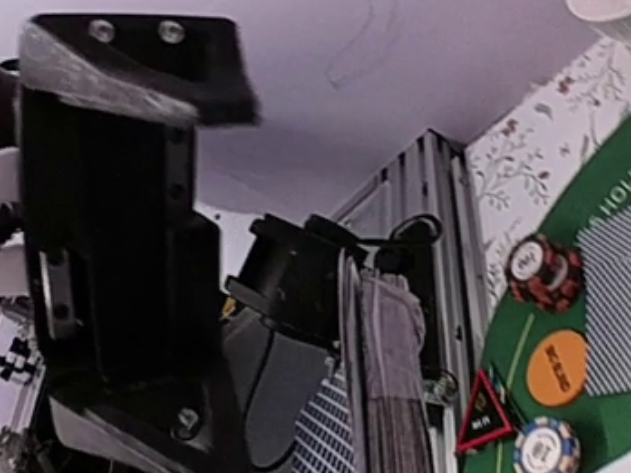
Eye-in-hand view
(1) Which is closer to the camera if you compare the spot at pixel 249,361 and the spot at pixel 398,20?
Solution: The spot at pixel 398,20
(2) For this photo, is the spot at pixel 258,194 or the spot at pixel 44,84 closer to the camera?
Solution: The spot at pixel 44,84
(3) Between the spot at pixel 178,46 and the spot at pixel 220,6, what's closest to the camera?
Solution: The spot at pixel 178,46
(4) What distance is the spot at pixel 145,254 from the camera at?
Solution: 20.4 cm
(5) distance from the spot at pixel 249,361 to the spot at pixel 220,6?
Solution: 42.3 cm
